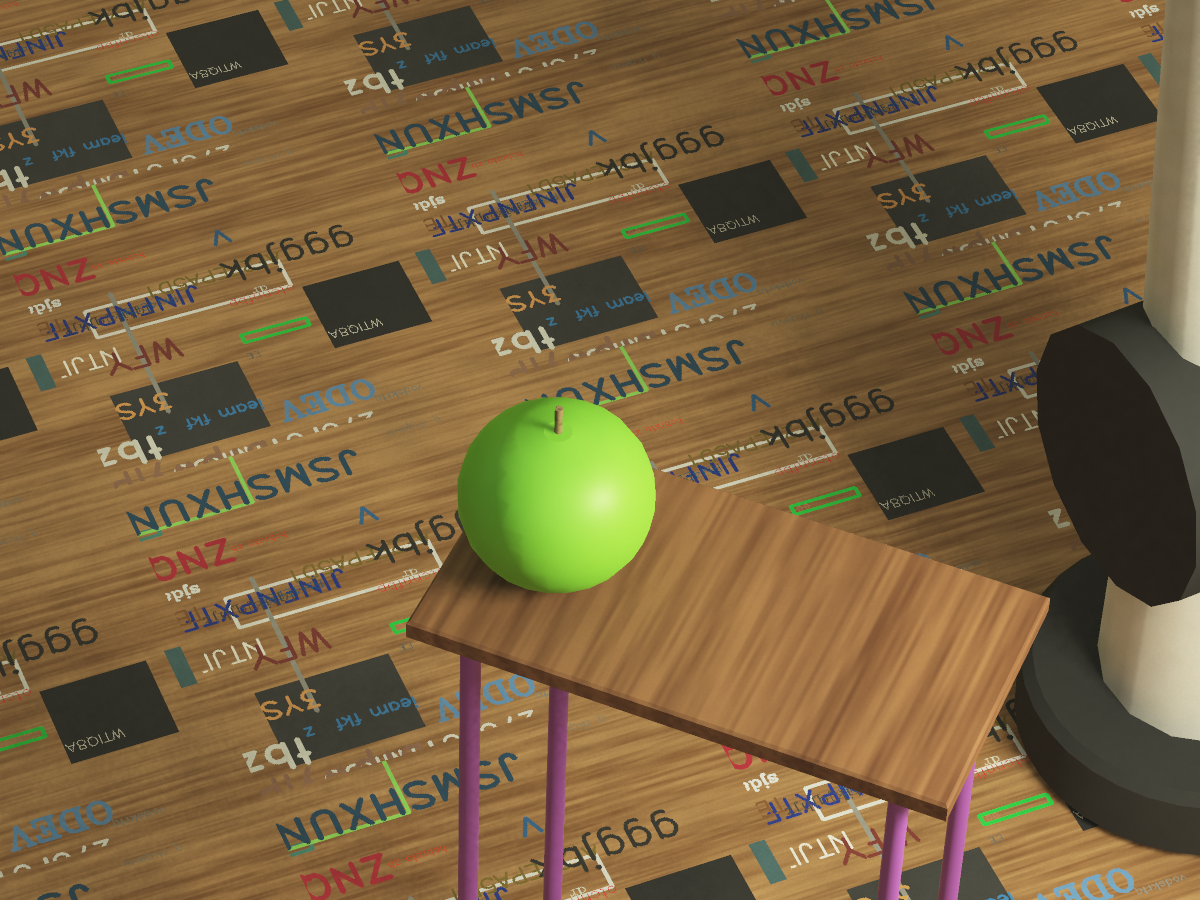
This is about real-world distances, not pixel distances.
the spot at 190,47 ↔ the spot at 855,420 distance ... 0.36 meters
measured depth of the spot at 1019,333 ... 1.94 meters
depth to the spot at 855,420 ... 1.90 meters
